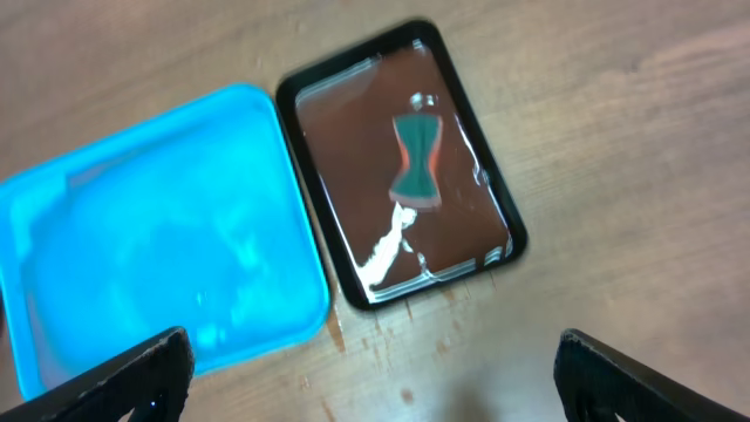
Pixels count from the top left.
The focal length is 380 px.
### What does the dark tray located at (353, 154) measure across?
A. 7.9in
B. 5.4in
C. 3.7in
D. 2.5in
A.

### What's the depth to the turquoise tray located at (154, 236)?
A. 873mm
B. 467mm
B.

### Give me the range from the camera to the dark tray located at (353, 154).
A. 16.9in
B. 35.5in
A.

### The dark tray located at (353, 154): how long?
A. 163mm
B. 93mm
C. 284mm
C.

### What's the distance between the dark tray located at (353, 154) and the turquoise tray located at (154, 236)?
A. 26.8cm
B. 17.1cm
A.

